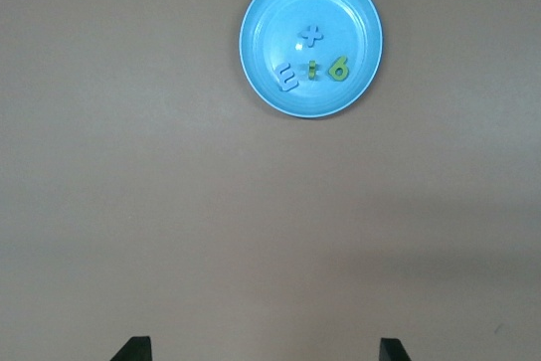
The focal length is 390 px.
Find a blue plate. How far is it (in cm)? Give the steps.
Location: (311, 38)
Endpoints: (240, 44), (382, 44)
Size in the image = 382 - 240 = 142 px
Actual size: about 19.9 cm
Distance = focal length * actual size / size in the image = 390 * 19.9 / 142 = 54.7 cm
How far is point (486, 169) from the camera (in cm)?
57.8
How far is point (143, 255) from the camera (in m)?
0.627
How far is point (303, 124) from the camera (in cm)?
57.9
